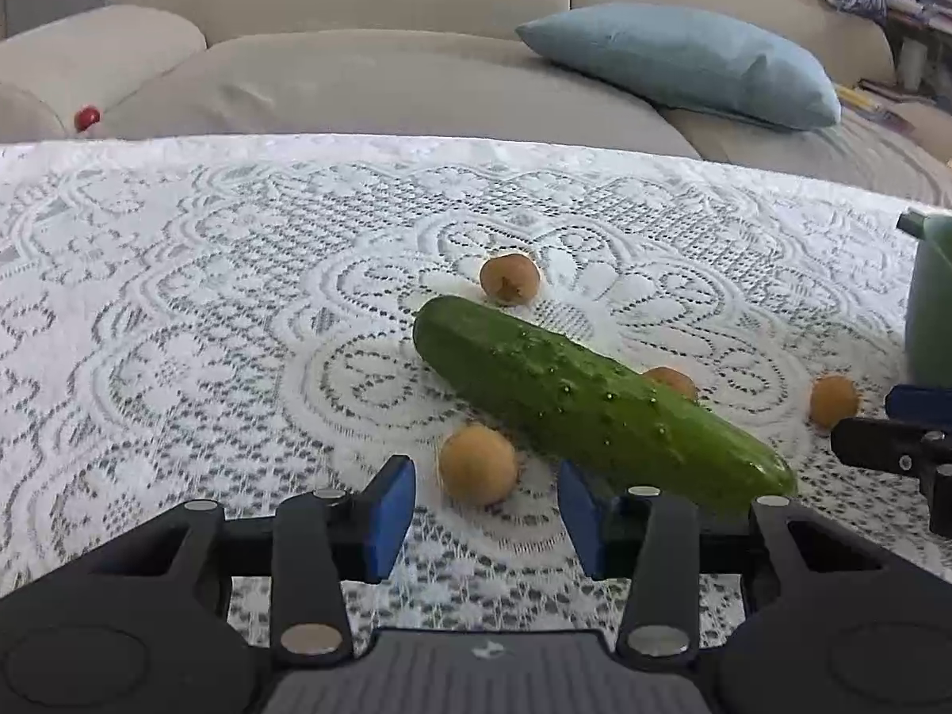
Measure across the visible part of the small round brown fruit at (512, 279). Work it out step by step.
Actual size: about 2.9 cm
Edge pixels: (480, 283), (539, 276)
Size in the image = sqrt((539 - 480)^2 + (283 - 276)^2) = 59 px
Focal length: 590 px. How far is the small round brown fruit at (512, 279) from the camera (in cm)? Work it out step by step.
Depth = focal length * actual size / size in the image = 590 * 2.9 / 59 = 29.0 cm
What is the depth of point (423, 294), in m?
0.292
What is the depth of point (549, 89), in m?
0.674
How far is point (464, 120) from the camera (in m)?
0.559
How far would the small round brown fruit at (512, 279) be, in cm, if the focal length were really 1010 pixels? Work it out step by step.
Depth = focal length * actual size / size in the image = 1010 * 2.9 / 59 = 49.6 cm
